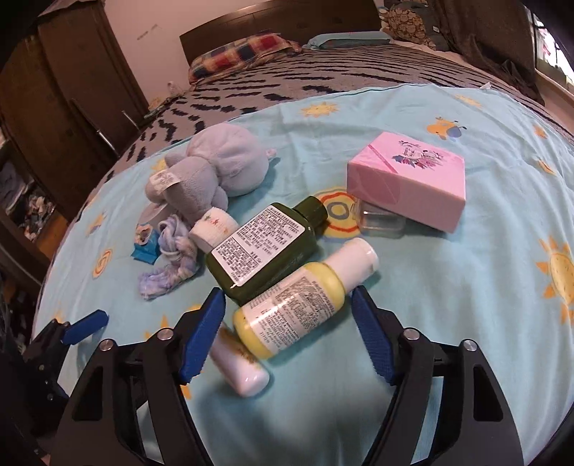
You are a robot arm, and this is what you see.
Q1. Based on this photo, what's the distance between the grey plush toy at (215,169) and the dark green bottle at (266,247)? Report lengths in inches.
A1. 3.1 inches

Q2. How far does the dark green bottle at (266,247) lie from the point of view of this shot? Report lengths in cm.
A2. 12.4 centimetres

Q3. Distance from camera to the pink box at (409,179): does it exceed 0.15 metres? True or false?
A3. false

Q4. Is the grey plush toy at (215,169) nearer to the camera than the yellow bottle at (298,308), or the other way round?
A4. the yellow bottle

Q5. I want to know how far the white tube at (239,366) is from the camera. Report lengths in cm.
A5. 9.4 centimetres

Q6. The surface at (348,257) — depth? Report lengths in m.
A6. 0.109 metres

